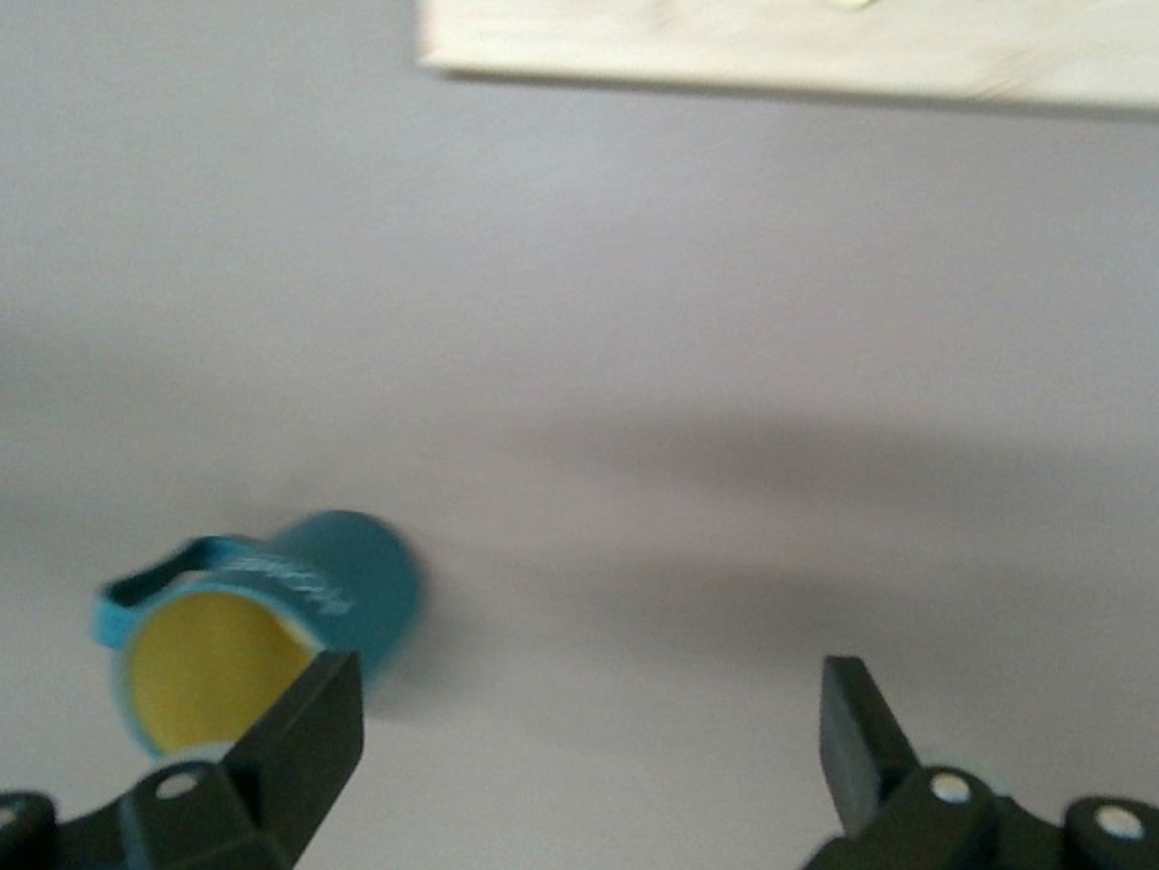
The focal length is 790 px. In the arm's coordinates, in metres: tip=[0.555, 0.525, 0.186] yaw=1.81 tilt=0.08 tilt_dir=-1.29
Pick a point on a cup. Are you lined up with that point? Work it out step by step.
Cup: at (213, 628)
Spot straight below the gripper: (659, 469)
Offset right in the picture ~ -0.175 m
Offset up in the picture ~ -0.053 m
Picture right, in the arm's axes = (cos(yaw), sin(yaw)) = (cos(1.81), sin(1.81)) = (-0.237, 0.972)
Picture up, in the arm's axes = (-sin(yaw), cos(yaw)) = (-0.972, -0.237)
Move = offset right * picture right + offset up * picture up = -0.175 * (-0.237, 0.972) + (-0.053) * (-0.972, -0.237) = (0.093, -0.158) m
Target = tip + move = (0.555, 0.525) + (0.093, -0.158) = (0.648, 0.367) m
Distance to move = sqrt(0.093**2 + (-0.158)**2) = 0.183 m
Lined up (within 0.02 m)? 0.183 >= 0.02, so no
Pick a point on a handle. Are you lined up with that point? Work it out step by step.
Handle: at (124, 597)
Spot straight below the gripper: (659, 469)
Offset right in the picture ~ -0.212 m
Offset up in the picture ~ -0.041 m
Picture right, in the arm's axes = (cos(yaw), sin(yaw)) = (cos(1.81), sin(1.81)) = (-0.237, 0.972)
Picture up, in the arm's axes = (-sin(yaw), cos(yaw)) = (-0.972, -0.237)
Move = offset right * picture right + offset up * picture up = -0.212 * (-0.237, 0.972) + (-0.041) * (-0.972, -0.237) = (0.090, -0.196) m
Target = tip + move = (0.555, 0.525) + (0.090, -0.196) = (0.645, 0.329) m
Distance to move = sqrt(0.090**2 + (-0.196)**2) = 0.216 m
Lined up (within 0.02 m)? 0.216 >= 0.02, so no
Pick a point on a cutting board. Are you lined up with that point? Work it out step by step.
Cutting board: at (1147, 5)
Spot straight below the gripper: (659, 469)
Offset right in the picture ~ 0.198 m
Offset up in the picture ~ 0.192 m
Picture right, in the arm's axes = (cos(yaw), sin(yaw)) = (cos(1.81), sin(1.81)) = (-0.237, 0.972)
Picture up, in the arm's axes = (-sin(yaw), cos(yaw)) = (-0.972, -0.237)
Move = offset right * picture right + offset up * picture up = 0.198 * (-0.237, 0.972) + 0.192 * (-0.972, -0.237) = (-0.234, 0.147) m
Target = tip + move = (0.555, 0.525) + (-0.234, 0.147) = (0.321, 0.672) m
Distance to move = sqrt((-0.234)**2 + 0.147**2) = 0.276 m
Lined up (within 0.02 m)? 0.276 >= 0.02, so no
